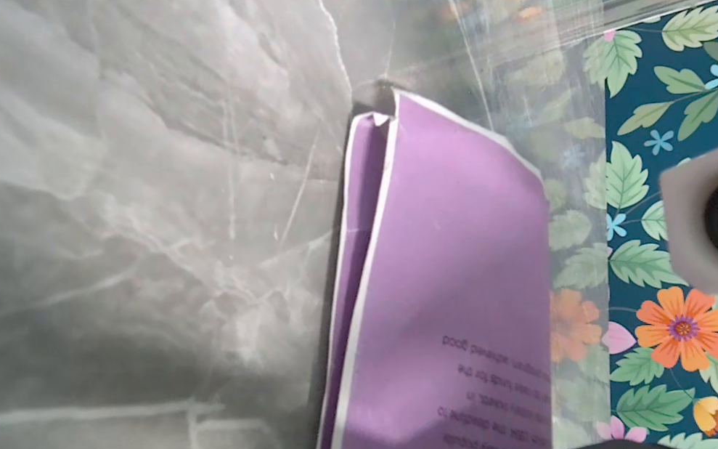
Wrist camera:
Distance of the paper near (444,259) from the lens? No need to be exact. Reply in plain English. I'd estimate 0.15 m.
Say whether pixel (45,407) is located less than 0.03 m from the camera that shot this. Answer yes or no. no
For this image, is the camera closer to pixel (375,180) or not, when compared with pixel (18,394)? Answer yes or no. no
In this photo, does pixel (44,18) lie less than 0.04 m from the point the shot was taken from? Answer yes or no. no
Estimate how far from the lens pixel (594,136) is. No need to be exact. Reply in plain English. It's roughly 0.56 m from the lens.
